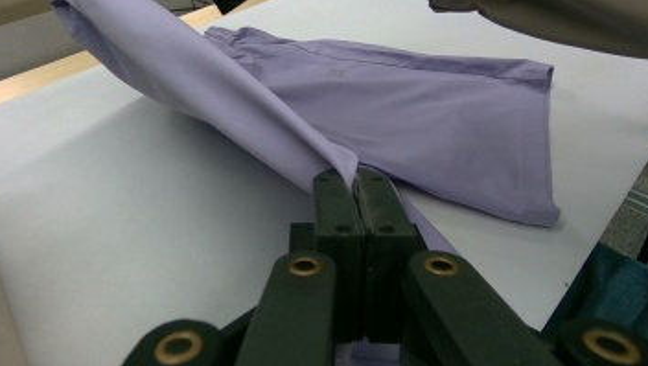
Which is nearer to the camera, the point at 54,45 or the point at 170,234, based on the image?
the point at 170,234

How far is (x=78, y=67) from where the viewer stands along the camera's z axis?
499 mm

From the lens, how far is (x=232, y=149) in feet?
1.15

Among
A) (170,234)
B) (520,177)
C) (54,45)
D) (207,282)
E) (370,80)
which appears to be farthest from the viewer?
(54,45)

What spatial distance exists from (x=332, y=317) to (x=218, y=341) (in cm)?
1.7

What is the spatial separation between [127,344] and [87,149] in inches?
7.89

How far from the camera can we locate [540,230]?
287 millimetres

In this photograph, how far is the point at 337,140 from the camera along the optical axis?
355 millimetres

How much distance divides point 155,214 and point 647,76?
0.51m

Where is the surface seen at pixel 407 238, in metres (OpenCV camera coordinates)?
(0.017, 0.011, 0.080)

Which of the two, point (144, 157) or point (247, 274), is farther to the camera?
point (144, 157)

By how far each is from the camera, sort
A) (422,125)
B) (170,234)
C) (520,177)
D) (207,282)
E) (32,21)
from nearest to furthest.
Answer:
(207,282)
(170,234)
(520,177)
(422,125)
(32,21)

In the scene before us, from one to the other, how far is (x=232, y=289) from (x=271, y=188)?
9.1 cm

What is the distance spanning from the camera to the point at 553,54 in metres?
0.47

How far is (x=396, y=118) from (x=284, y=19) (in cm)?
26.4

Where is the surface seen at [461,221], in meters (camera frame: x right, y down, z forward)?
(0.100, 0.028, 0.293)

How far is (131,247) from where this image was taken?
0.28 metres

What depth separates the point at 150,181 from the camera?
12.75 inches

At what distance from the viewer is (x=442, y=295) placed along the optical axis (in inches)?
2.53

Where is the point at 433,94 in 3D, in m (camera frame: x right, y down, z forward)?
(0.112, -0.090, 0.408)

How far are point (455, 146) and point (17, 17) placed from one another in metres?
1.69

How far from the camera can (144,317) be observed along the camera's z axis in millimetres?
241

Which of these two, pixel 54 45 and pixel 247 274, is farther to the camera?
pixel 54 45
